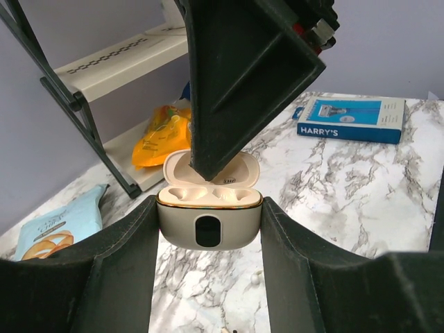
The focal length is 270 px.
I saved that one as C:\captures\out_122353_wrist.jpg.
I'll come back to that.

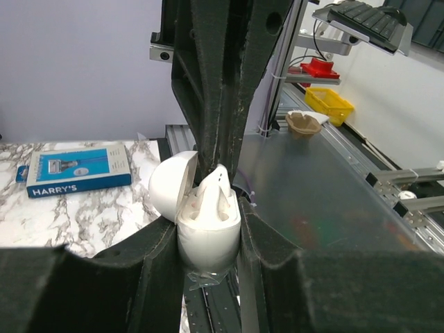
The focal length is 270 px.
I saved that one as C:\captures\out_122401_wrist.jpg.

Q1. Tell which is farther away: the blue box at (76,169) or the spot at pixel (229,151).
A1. The blue box at (76,169)

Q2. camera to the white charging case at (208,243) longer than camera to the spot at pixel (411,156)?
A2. No

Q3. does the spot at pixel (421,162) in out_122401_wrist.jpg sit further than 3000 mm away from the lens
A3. No

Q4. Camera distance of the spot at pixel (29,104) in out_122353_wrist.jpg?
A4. About 572 mm

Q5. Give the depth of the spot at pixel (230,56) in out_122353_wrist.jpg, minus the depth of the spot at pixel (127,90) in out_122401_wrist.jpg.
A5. -564 mm

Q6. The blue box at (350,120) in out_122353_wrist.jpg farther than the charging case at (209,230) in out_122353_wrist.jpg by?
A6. About 404 mm

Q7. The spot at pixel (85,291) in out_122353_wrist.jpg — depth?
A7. About 61 mm

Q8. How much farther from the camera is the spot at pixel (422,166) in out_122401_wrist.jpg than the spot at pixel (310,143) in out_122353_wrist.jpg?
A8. 1591 mm

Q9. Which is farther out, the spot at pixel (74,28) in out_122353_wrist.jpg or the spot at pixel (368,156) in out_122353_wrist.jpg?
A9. The spot at pixel (74,28) in out_122353_wrist.jpg

